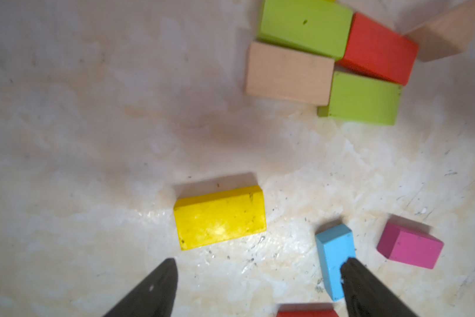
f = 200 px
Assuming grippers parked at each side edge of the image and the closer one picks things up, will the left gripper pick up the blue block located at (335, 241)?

no

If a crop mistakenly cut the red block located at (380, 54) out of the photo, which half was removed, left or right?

right

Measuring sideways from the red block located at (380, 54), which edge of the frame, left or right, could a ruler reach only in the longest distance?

left

